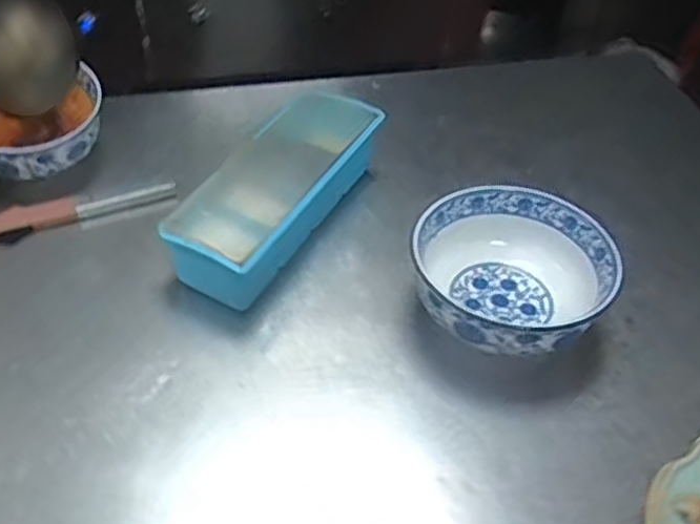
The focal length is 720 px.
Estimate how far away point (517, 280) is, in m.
0.612
